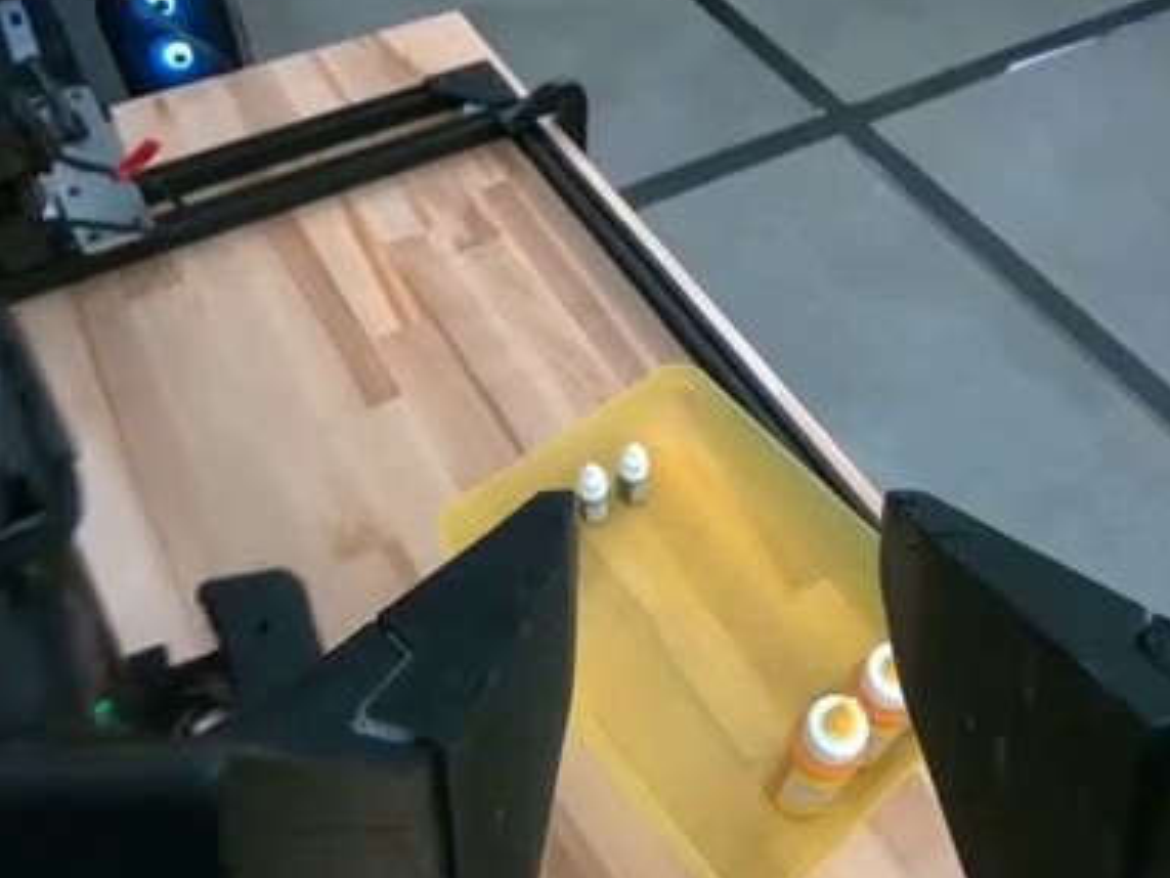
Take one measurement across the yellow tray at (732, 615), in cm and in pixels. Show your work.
Physical size ≈ 19.9 cm
Opposite edges: (581, 729), (866, 525)
Size in pixels = sqrt((866 - 581)^2 + (729 - 525)^2) = 350 px
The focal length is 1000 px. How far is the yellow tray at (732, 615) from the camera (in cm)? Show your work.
Distance from the camera = focal length * physical size / size in pixels = 1000 * 19.9 / 350 = 56.9 cm
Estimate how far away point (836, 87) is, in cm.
236.9
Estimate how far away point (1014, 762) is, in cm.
8.2
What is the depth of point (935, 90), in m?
2.395
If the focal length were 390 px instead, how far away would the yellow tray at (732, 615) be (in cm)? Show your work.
Distance from the camera = focal length * physical size / size in pixels = 390 * 19.9 / 350 = 22.2 cm
